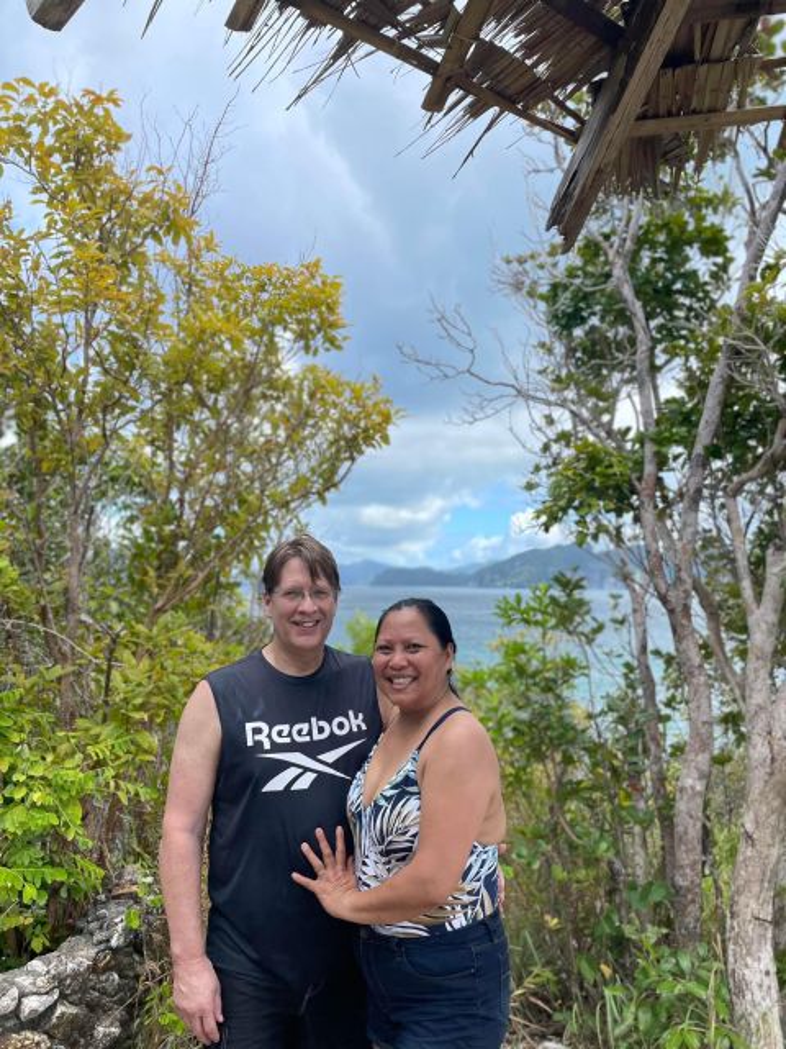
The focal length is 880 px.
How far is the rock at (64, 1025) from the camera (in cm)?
294.9
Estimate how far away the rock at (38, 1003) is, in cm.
285.4
